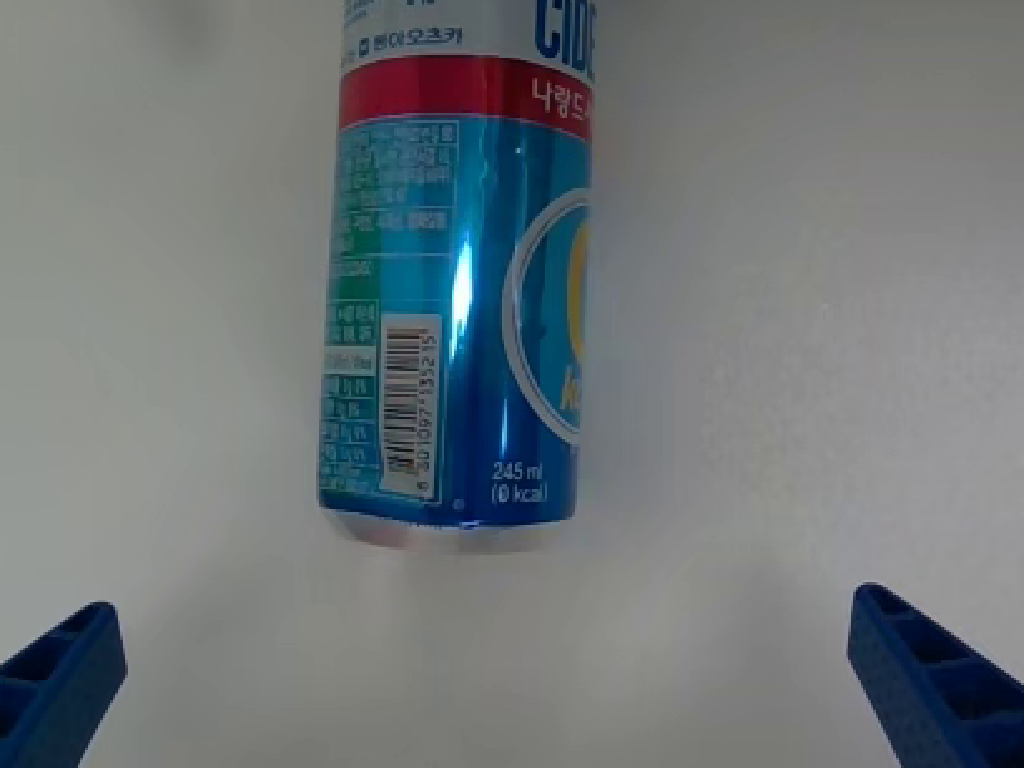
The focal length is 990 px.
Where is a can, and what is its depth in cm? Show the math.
Position in the image: (468, 69)
Opposite edges: (333, 186), (589, 197)
Apparent span = √((589 - 333)² + (197 - 186)²) = 256 px
True span ≈ 5.0 cm
Depth = focal length · true span / apparent span = 990 · 5.0 / 256 = 19.3 cm
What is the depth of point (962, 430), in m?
0.201
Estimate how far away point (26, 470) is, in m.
0.257
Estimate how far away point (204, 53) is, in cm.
24.8
